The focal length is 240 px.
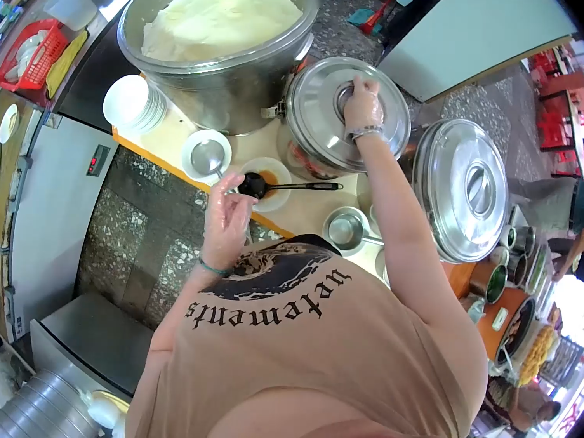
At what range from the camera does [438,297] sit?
0.777ft

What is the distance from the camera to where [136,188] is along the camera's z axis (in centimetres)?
129.7

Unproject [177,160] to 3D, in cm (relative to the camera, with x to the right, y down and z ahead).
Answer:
(-38.7, -20.5, 73.3)

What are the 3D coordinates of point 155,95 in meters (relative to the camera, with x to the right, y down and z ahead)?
(-0.415, -0.399, 0.587)

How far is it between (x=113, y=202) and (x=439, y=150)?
1732 mm

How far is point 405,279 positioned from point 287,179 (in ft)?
1.782

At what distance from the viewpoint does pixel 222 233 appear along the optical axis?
31.5 cm

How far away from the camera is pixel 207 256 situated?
1.068 ft

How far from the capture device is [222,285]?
284 mm

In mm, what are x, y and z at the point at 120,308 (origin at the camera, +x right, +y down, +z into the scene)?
(-1192, 624, 1272)

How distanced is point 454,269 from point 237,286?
937 millimetres

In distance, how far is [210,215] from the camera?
0.323 meters

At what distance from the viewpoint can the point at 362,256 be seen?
2.698 ft

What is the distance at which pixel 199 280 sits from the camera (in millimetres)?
326

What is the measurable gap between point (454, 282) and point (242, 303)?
0.980m

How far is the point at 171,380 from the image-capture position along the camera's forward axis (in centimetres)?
17.3
